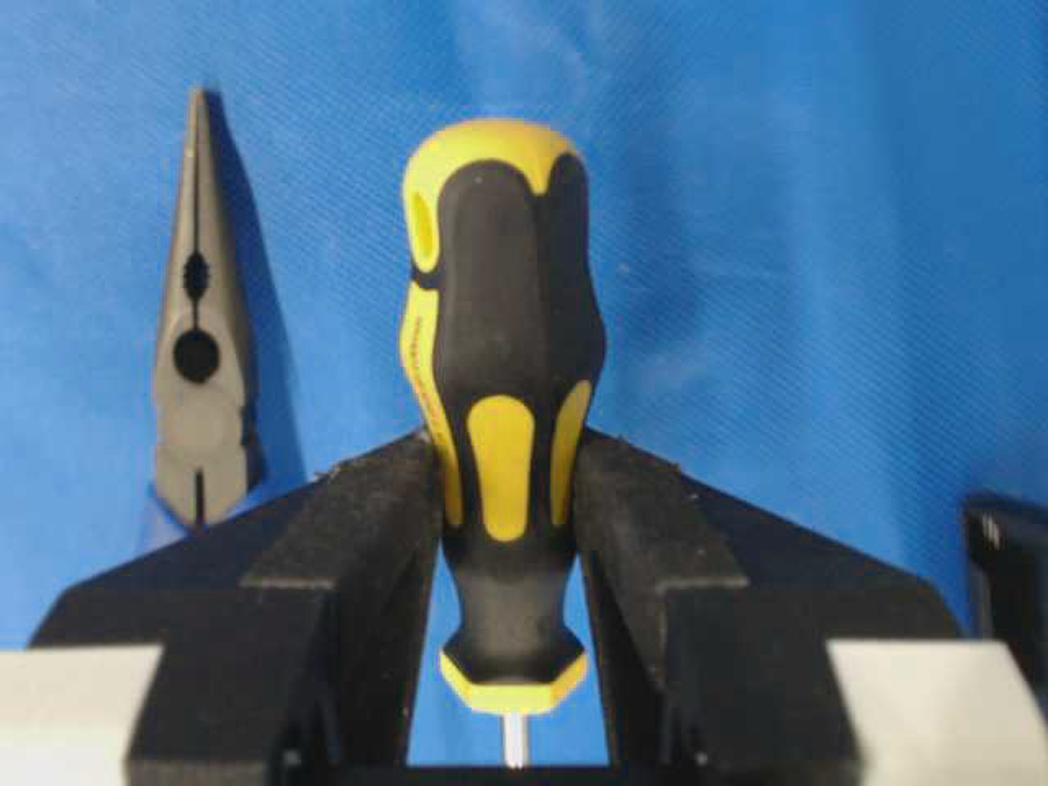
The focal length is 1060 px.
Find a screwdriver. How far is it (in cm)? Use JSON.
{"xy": [503, 328], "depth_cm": 12.1}
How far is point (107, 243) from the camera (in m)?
0.20
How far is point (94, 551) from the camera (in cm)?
20.7
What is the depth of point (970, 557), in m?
0.19
